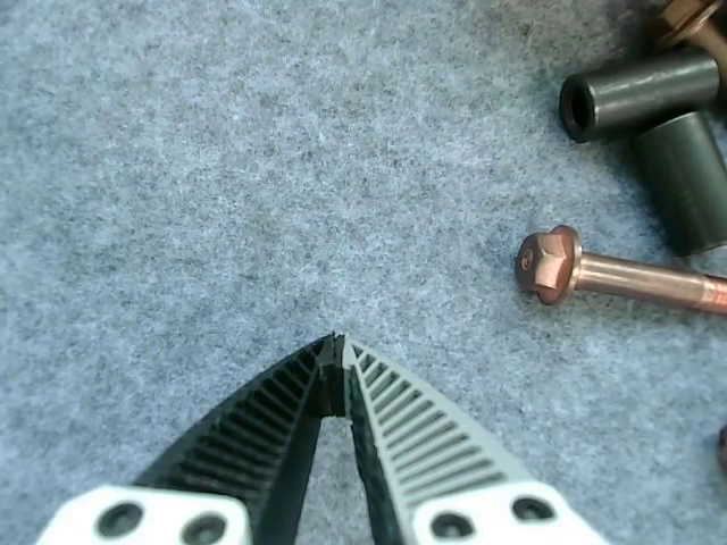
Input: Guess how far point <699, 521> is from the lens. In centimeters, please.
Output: ~13.2 centimeters.
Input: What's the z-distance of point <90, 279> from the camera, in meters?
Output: ~0.133 meters.
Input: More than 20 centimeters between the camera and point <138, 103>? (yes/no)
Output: No.
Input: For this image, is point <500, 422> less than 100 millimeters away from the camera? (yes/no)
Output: No.
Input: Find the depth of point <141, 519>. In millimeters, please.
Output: ~71 millimeters.
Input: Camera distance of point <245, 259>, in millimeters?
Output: ~134 millimeters.
